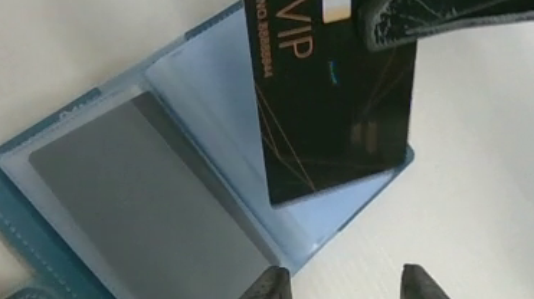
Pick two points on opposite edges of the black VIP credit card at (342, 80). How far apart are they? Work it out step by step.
Real size: about 5.1 cm
Endpoints: (254, 92), (413, 71)
Size in pixels = sqrt((413 - 254)^2 + (92 - 71)^2) = 160 px
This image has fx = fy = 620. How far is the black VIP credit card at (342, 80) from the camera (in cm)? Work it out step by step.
Depth = focal length * real size / size in pixels = 620 * 5.1 / 160 = 19.8 cm
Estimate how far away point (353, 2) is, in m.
0.174
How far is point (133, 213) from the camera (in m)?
0.219
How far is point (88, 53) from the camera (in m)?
0.234
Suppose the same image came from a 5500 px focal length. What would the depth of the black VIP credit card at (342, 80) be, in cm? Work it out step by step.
Depth = focal length * real size / size in pixels = 5500 * 5.1 / 160 = 175.3 cm
